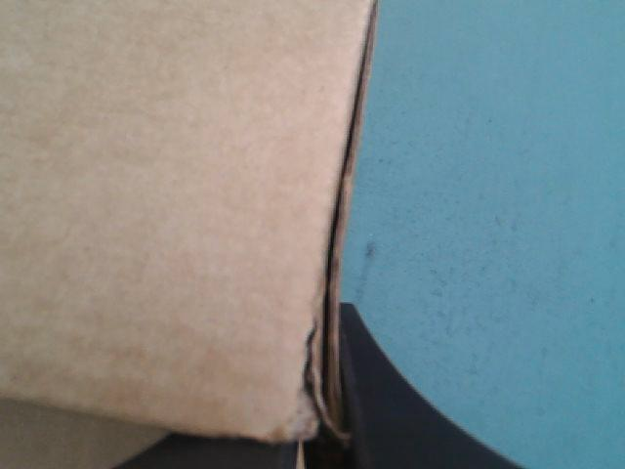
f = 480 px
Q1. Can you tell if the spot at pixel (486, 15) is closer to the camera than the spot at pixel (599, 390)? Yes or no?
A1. No.

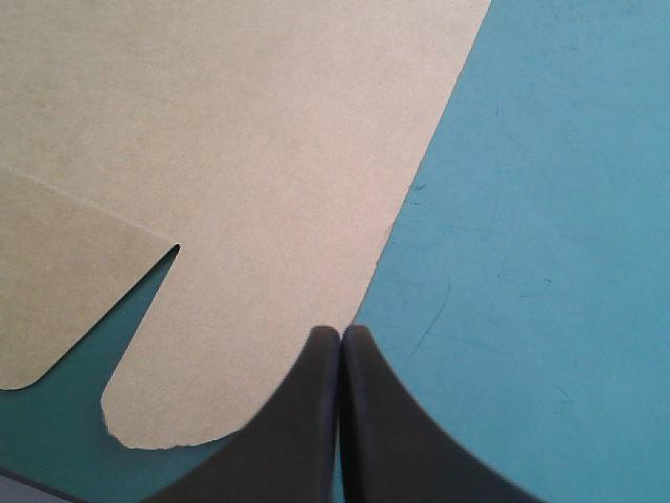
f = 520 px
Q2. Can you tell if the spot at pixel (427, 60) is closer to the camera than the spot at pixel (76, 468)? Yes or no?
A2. No.

